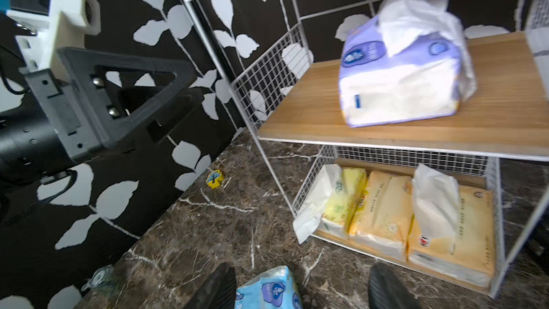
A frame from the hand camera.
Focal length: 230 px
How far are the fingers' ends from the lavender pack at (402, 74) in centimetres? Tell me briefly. From the fingertips, the distance to the lavender pack at (402, 74) comes to 16.2 centimeters.
